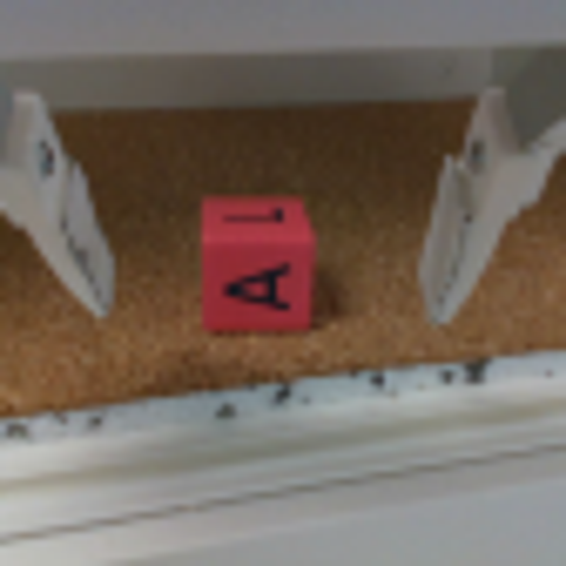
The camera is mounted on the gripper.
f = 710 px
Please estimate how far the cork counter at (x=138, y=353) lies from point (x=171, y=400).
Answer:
It comes to 21 mm.
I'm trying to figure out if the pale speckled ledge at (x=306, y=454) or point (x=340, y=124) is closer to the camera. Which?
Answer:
Closer: the pale speckled ledge at (x=306, y=454)
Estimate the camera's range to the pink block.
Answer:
It's 223 mm away.
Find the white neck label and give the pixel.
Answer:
I can't see the white neck label here.
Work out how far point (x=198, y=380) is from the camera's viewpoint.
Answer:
214 mm or so.
